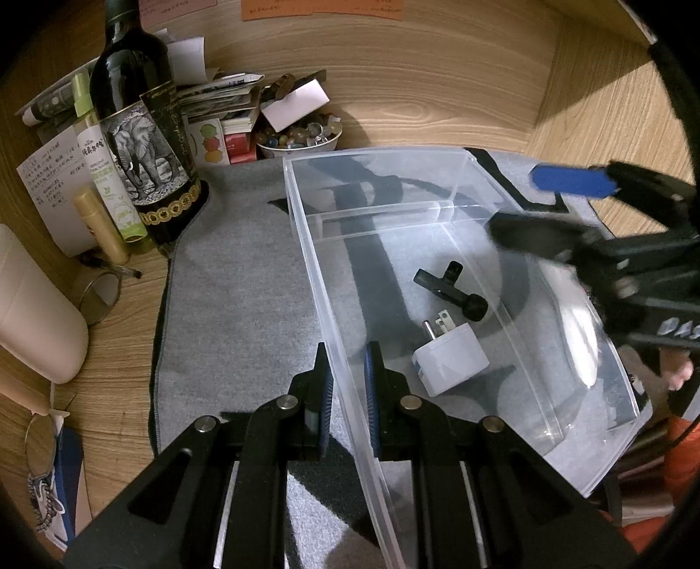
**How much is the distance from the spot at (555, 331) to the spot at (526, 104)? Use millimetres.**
It's about 441 mm.

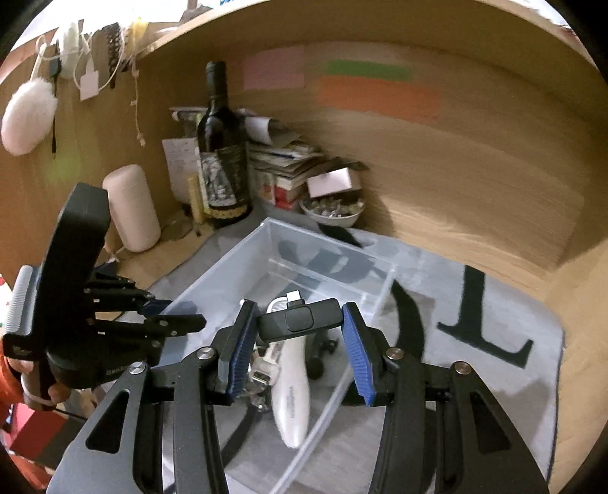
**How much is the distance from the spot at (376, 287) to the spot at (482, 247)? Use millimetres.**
It's about 259 mm.

